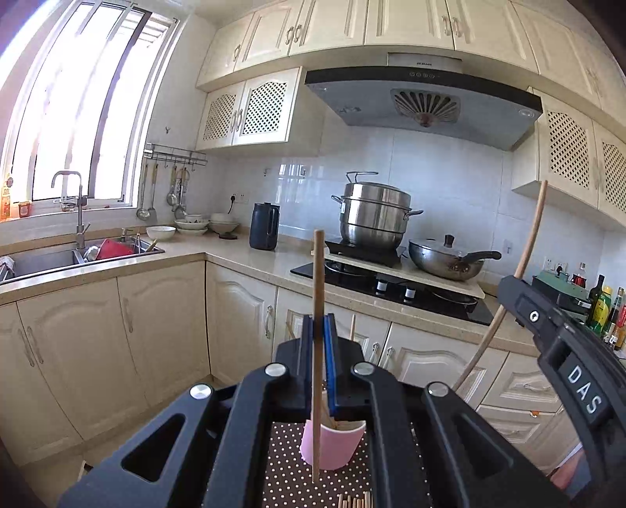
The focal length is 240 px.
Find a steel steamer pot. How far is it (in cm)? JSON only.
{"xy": [375, 214], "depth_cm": 86.1}
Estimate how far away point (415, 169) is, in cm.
109.9
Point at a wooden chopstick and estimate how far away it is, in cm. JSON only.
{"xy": [318, 389], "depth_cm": 10.9}
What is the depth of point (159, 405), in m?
0.85
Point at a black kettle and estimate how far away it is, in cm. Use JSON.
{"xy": [264, 228], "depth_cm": 116.6}
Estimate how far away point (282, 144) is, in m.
1.11
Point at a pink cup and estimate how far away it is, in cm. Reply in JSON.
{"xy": [337, 445], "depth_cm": 23.8}
